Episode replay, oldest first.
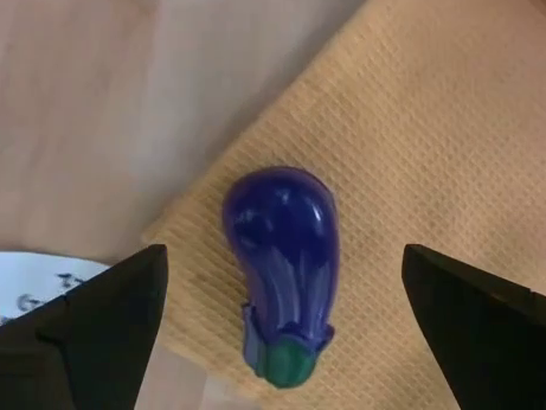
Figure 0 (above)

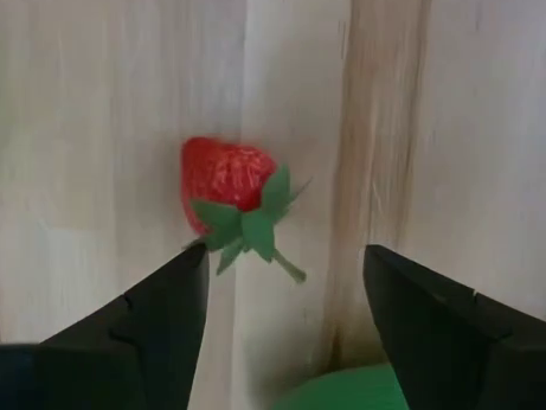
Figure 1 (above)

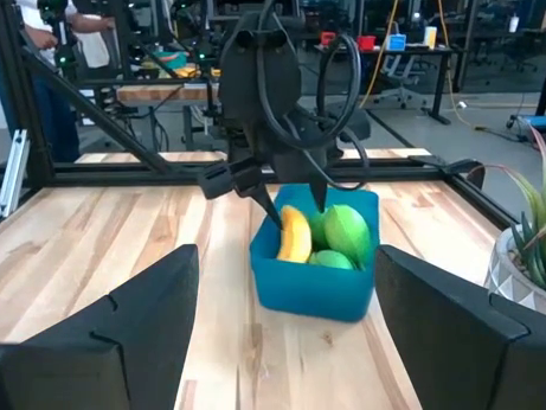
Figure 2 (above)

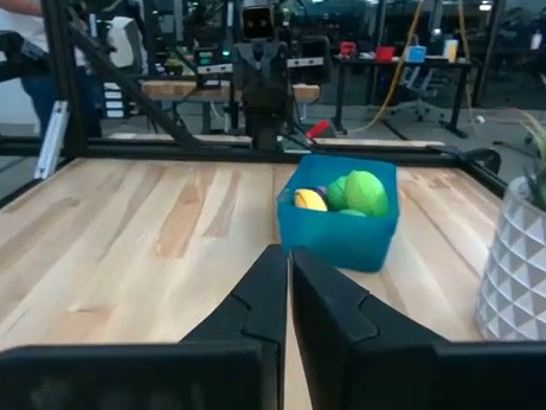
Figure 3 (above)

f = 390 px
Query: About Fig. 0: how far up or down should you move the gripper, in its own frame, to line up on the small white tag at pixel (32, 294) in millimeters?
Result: down by 26
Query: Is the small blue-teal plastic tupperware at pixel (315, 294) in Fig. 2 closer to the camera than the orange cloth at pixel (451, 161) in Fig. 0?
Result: no
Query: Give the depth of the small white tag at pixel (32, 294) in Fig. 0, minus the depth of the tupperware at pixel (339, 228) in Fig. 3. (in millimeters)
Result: -244
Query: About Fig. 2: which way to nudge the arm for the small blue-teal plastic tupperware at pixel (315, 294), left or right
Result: right
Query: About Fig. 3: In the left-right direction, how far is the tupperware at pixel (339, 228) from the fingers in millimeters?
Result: right by 66
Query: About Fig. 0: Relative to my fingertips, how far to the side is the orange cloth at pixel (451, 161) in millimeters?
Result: right by 61
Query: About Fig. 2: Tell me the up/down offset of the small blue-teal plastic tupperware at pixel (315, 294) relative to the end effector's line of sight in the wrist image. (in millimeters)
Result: down by 160
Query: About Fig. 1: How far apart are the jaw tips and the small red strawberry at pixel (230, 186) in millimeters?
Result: 28
